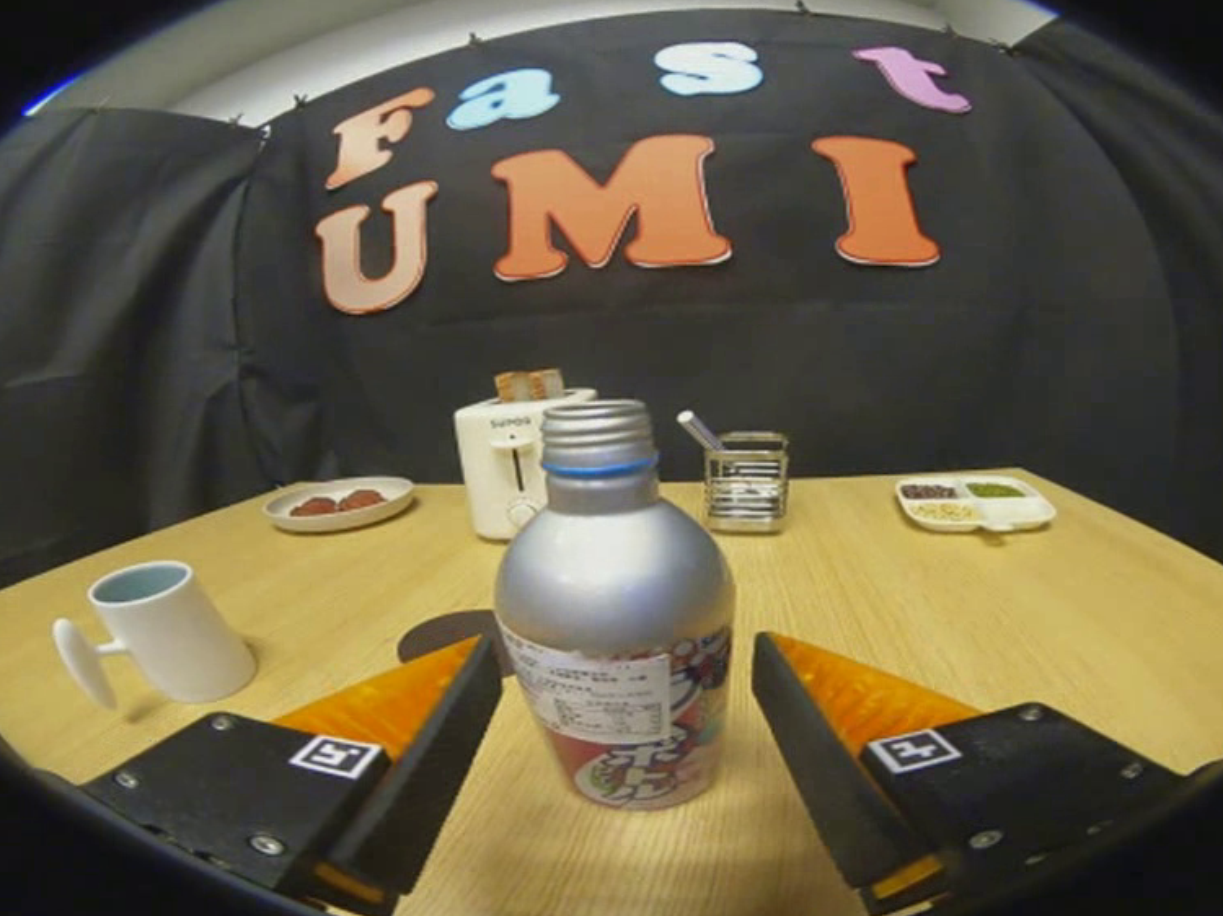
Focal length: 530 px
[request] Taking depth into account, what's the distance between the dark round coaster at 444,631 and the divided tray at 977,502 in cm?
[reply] 53.0 centimeters.
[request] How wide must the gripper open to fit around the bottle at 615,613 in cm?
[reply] 7.2 centimeters.
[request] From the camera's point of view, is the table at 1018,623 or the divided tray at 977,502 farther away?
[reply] The divided tray.
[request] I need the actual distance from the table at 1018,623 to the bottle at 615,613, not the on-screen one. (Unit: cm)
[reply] 32.4 centimeters.
